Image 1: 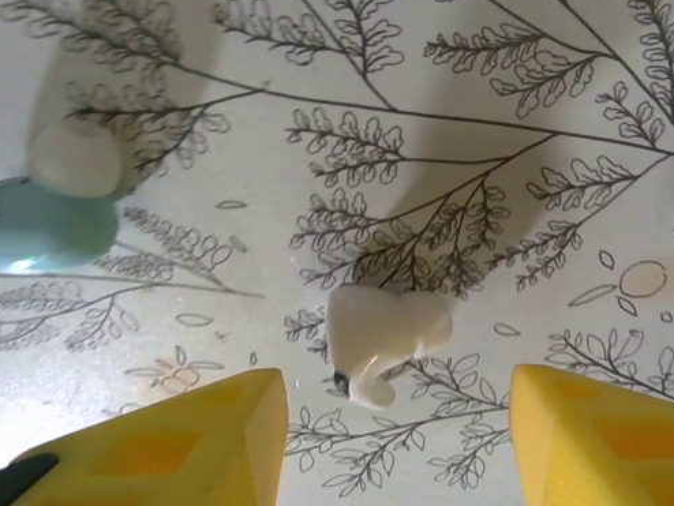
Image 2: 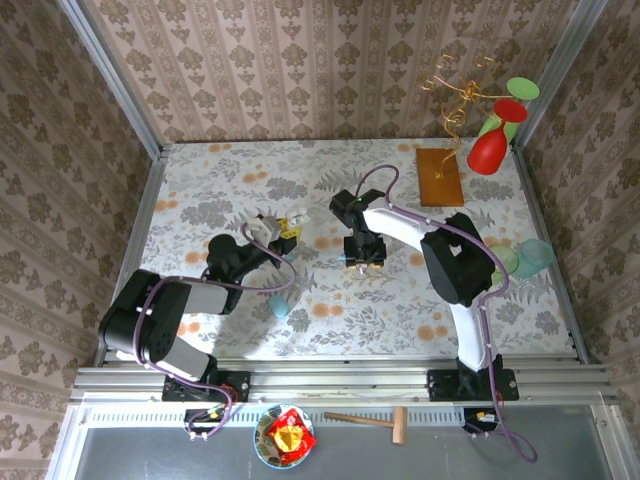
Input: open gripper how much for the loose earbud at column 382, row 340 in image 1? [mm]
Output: 20
